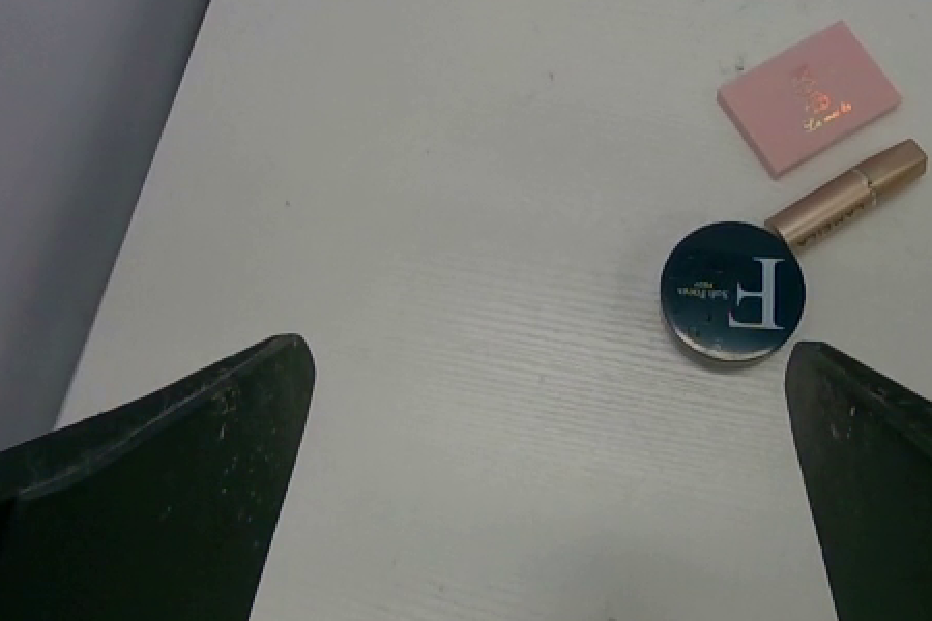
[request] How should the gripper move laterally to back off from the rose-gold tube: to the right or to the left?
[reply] left
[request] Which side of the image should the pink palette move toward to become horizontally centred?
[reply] left
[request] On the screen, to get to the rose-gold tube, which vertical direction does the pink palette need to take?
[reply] down
